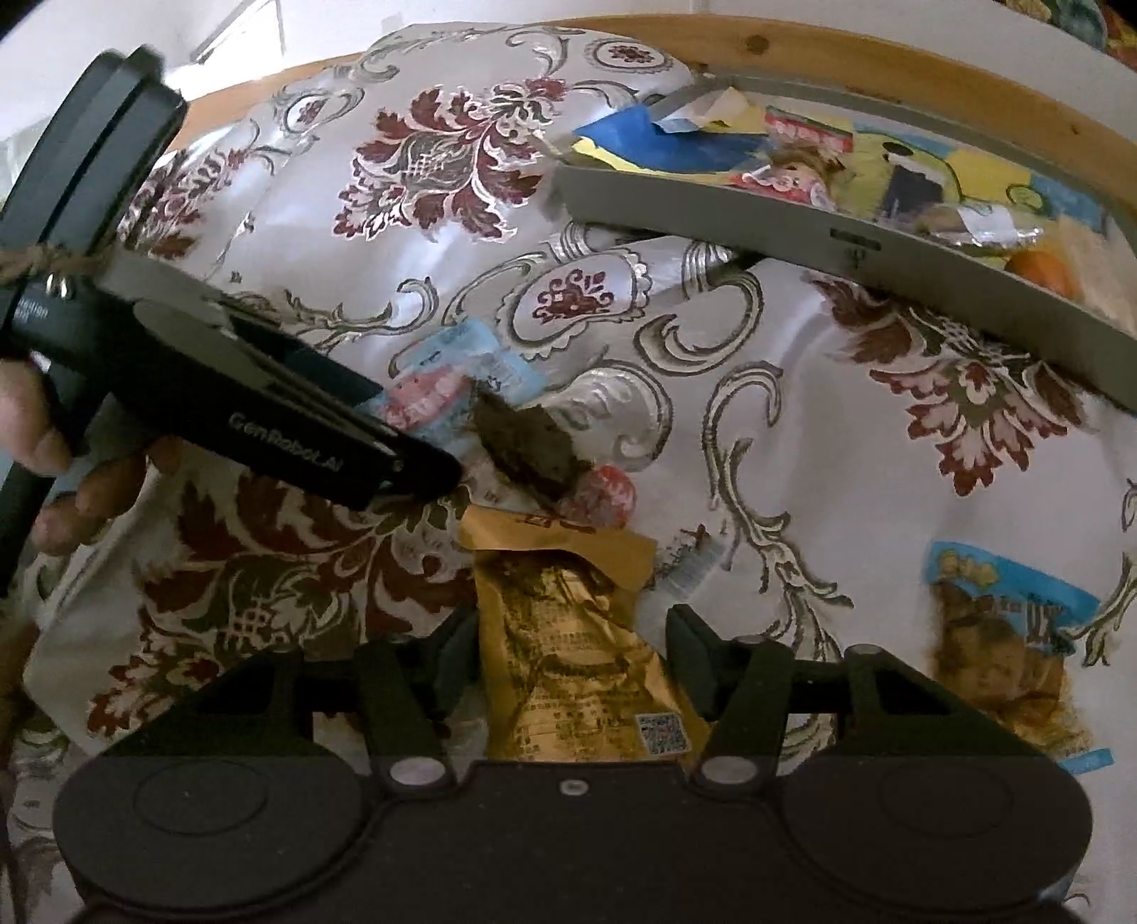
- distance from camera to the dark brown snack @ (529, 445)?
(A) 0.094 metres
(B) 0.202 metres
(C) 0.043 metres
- B
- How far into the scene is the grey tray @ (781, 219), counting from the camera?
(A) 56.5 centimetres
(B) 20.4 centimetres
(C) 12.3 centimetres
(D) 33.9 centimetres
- B
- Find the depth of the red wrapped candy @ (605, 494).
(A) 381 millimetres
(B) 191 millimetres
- B
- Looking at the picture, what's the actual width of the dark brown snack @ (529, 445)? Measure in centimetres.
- 2.9 centimetres
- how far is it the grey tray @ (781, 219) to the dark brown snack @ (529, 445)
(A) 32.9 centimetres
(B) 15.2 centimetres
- B
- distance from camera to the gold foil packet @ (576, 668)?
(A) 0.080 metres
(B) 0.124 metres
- B
